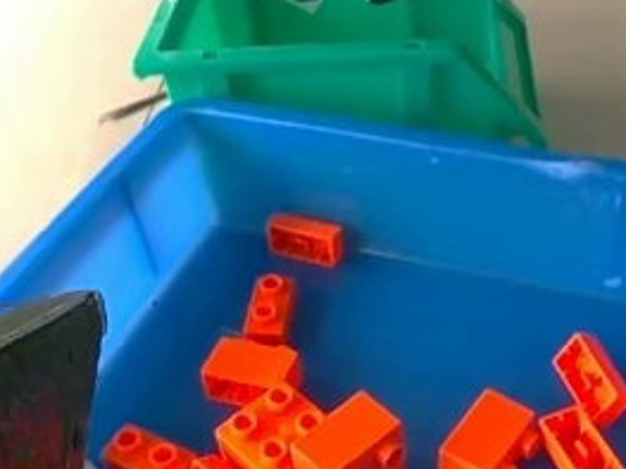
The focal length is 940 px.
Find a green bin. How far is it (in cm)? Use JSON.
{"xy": [265, 24], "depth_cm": 44.5}
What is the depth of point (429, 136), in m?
0.328
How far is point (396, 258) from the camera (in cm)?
36.1
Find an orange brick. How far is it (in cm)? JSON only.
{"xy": [348, 458], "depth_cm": 26.4}
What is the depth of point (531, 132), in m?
0.368
